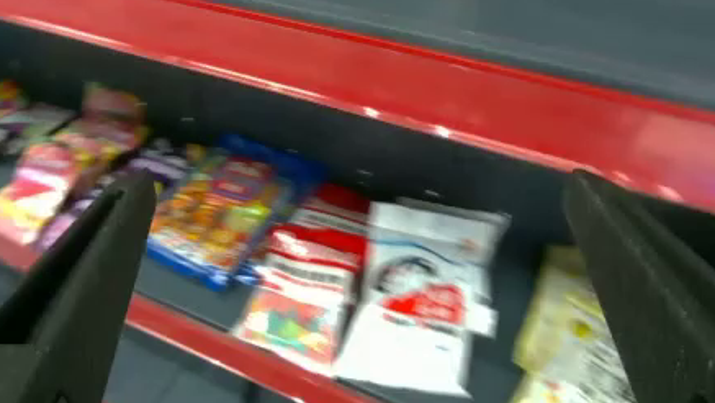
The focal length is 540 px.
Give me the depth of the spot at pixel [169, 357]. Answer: approximately 1.04 metres
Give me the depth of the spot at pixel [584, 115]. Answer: approximately 0.25 metres
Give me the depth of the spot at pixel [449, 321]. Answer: approximately 0.61 metres
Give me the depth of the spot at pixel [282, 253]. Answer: approximately 0.67 metres
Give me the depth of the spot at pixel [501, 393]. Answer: approximately 0.60 metres
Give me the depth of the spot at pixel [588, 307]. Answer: approximately 0.65 metres
